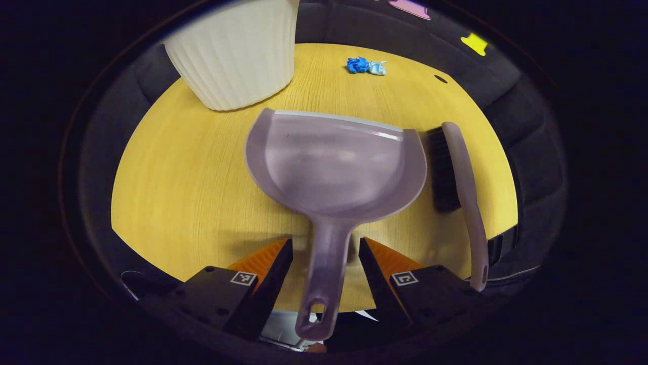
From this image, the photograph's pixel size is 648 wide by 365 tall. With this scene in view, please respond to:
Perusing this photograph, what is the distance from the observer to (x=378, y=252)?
0.112 meters

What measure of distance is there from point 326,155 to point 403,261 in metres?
0.145

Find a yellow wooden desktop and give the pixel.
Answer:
(192, 167)

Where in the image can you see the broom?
(463, 177)

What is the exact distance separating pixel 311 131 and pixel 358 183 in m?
0.088

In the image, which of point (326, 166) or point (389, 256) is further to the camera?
point (326, 166)

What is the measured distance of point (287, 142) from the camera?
0.180 m

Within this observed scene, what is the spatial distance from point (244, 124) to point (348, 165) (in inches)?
6.67

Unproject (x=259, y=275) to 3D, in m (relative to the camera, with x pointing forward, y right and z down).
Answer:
(0.083, -0.041, 0.065)

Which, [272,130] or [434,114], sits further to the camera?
[434,114]

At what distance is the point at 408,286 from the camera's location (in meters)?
0.062

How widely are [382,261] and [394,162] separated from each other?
13.1 cm

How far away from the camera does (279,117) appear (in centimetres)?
17.8

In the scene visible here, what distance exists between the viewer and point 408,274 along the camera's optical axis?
0.074 meters

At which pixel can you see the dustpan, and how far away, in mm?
[334, 167], 181 mm

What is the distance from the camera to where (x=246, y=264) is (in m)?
0.093

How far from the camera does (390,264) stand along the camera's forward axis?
94mm

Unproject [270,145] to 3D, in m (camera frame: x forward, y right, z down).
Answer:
(0.176, -0.062, -0.053)

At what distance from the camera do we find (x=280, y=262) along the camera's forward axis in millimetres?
104

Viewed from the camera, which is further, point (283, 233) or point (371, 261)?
point (283, 233)
